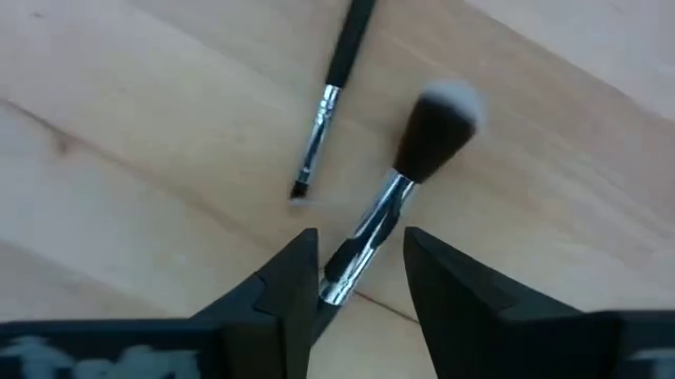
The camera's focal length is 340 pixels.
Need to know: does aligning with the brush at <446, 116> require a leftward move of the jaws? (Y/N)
N
